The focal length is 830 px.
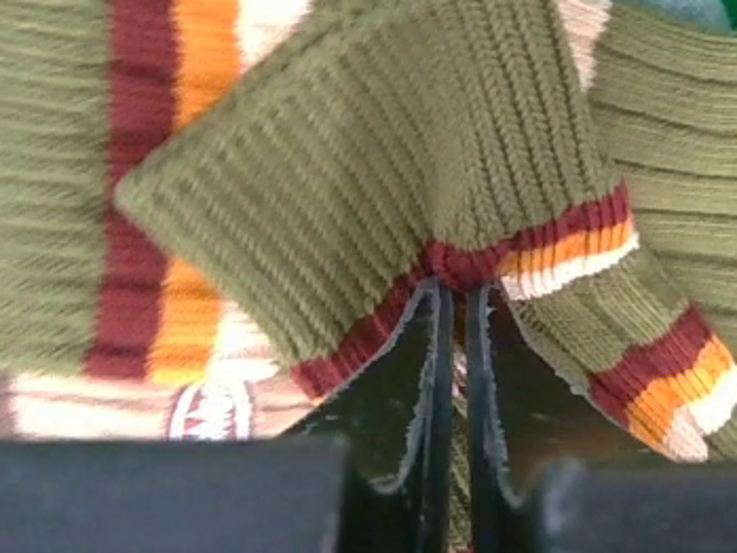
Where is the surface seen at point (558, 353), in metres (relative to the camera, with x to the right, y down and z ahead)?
(0.031, 0.013, 0.136)

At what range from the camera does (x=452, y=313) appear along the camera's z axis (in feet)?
0.412

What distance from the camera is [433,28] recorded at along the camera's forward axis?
0.400 feet

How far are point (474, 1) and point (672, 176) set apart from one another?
52mm

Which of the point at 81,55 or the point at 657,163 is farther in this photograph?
the point at 657,163

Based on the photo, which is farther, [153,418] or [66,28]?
[153,418]

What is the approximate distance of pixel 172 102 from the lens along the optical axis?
4.82 inches

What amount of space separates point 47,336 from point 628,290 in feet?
0.294

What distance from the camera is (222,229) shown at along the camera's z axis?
12.4 cm

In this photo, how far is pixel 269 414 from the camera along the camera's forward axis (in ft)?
0.462

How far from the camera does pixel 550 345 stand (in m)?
0.136

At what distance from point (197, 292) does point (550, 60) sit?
6.4 centimetres

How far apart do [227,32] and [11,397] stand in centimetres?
6.8

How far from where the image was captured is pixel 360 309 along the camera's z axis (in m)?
0.130

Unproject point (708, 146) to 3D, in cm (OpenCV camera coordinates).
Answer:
(6.2, -2.4, 14.4)

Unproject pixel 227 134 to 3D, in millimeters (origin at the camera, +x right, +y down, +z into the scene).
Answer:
(-20, -21, 120)

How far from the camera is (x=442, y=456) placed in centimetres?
8.4

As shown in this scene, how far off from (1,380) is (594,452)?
0.327ft

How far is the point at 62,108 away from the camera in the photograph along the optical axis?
12.1 centimetres

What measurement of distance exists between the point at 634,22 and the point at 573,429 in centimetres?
8.2
